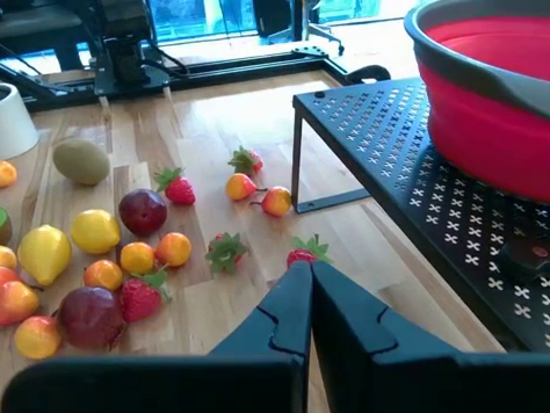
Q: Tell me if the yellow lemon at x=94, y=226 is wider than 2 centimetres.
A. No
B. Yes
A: B.
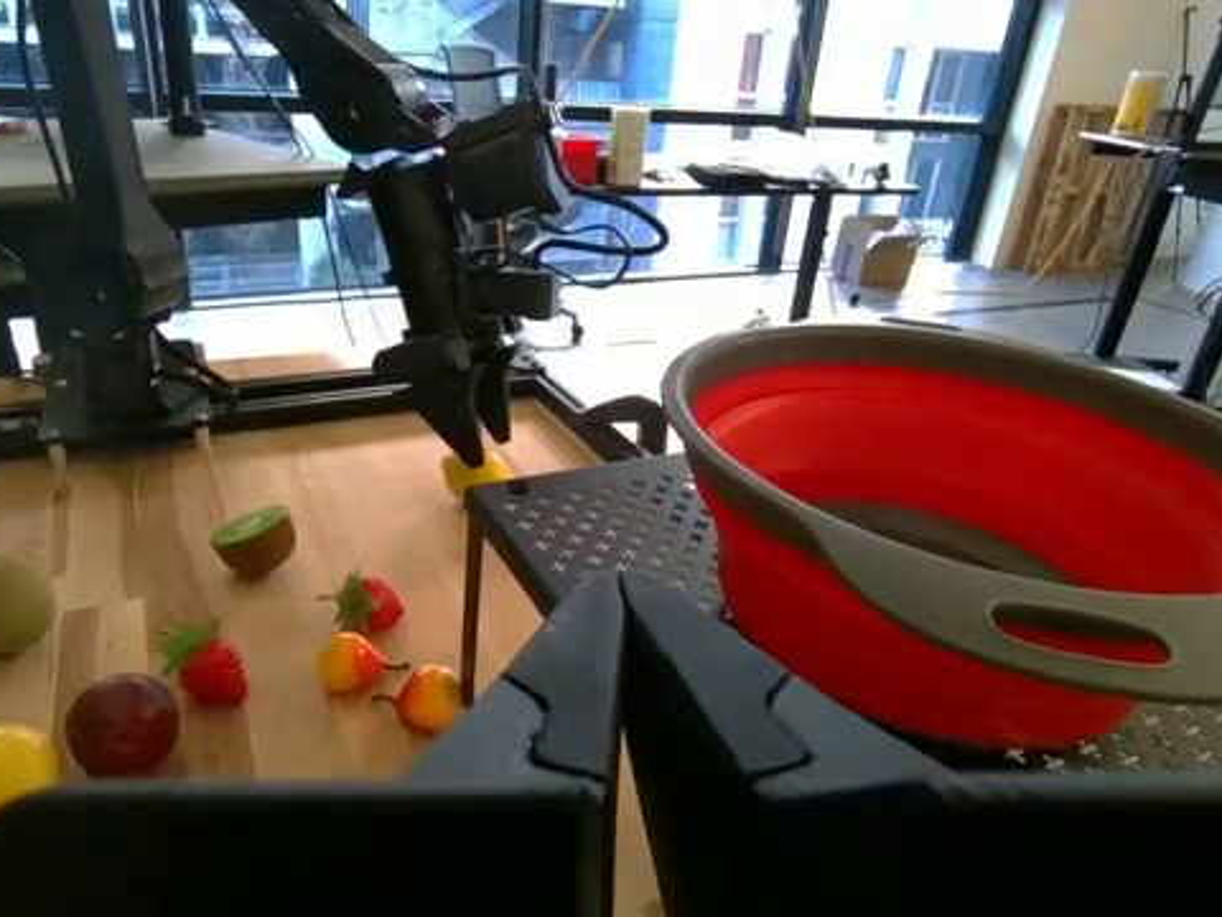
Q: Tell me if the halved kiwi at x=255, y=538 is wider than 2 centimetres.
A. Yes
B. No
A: A.
